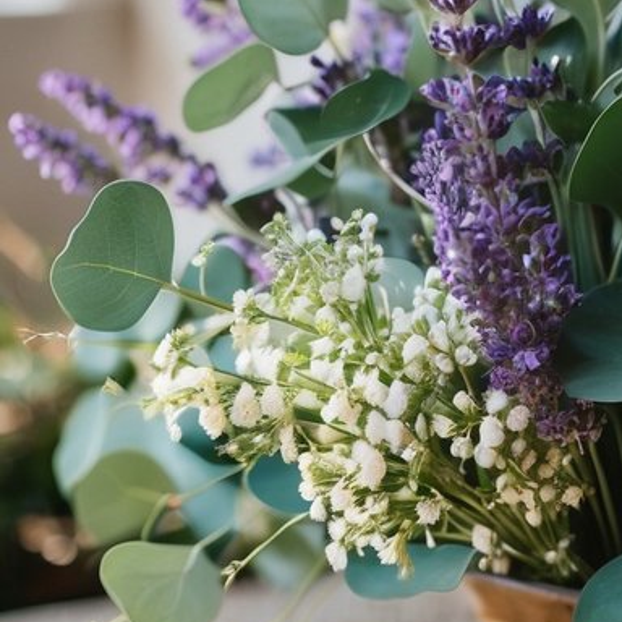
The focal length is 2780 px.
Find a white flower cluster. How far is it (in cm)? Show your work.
Position in the image: (374, 410)
Edge pixels: (234, 303), (572, 562)
Size in pixels = √((572 - 234)² + (562 - 303)²) = 426 px
True size ≈ 12.3 cm
Distance from the camera = focal length × true size / size in pixels = 2780 × 12.3 / 426 = 80.3 cm
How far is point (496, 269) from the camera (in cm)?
76.8
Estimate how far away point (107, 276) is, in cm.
82.0
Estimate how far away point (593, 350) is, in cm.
79.5
